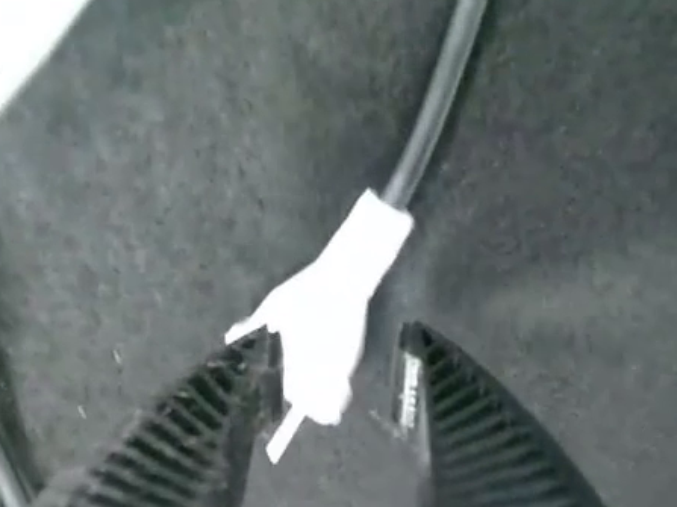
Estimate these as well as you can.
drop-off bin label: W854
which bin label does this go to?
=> W854
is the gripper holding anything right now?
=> It doesn't look like it; the jaws are open, though the left finger is right up against the white piece and may be touching it.
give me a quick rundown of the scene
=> A white piece shaped like a pointing hand, on the end of a grey rod or cable, lies over a dark grey speckled surface. Two black ribbed gripper fingers come in from the bottom edge. Part of something plain white shows in the top left corner.
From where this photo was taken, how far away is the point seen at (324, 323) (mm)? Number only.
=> 127
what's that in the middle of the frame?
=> It's a white piece shaped like a hand with a pointing finger, attached to a grey rod or cable.
